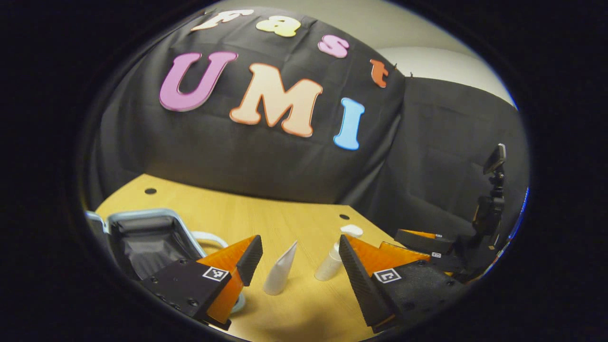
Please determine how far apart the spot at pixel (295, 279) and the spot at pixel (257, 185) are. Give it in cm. 43.5
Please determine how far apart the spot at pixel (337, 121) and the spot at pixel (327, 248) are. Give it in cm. 56.7
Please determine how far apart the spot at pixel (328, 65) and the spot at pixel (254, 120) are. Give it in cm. 46.1
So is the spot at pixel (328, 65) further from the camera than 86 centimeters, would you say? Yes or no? No.
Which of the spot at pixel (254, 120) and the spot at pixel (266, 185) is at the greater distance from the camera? spot at pixel (266, 185)
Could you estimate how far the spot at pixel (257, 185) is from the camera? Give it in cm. 59.8
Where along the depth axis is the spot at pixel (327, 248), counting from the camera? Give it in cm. 40.6
